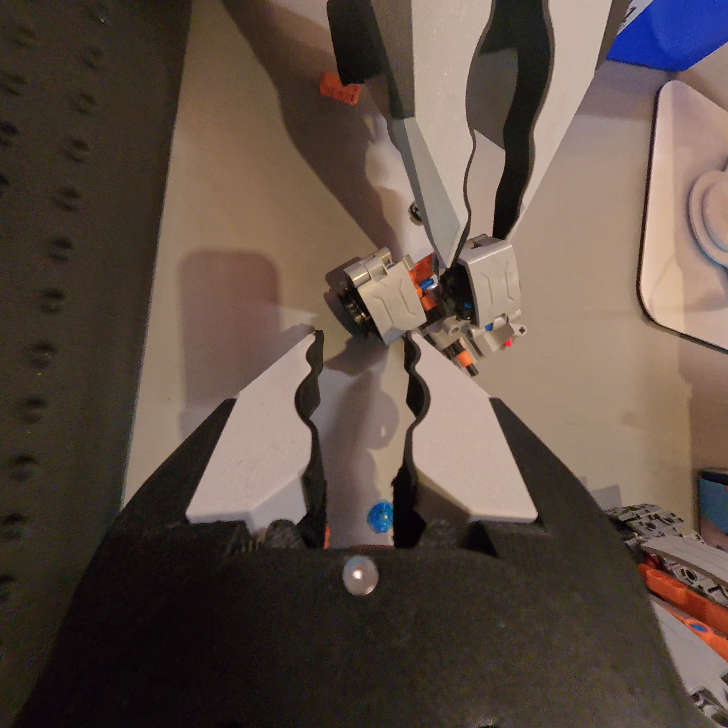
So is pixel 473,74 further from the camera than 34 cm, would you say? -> No
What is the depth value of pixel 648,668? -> It's roughly 4 cm from the lens.
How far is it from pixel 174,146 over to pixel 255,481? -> approx 18 cm
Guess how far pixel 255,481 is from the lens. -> Depth: 7 cm.
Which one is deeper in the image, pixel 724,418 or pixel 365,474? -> I think pixel 724,418.
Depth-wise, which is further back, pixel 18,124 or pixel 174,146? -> It's pixel 174,146.
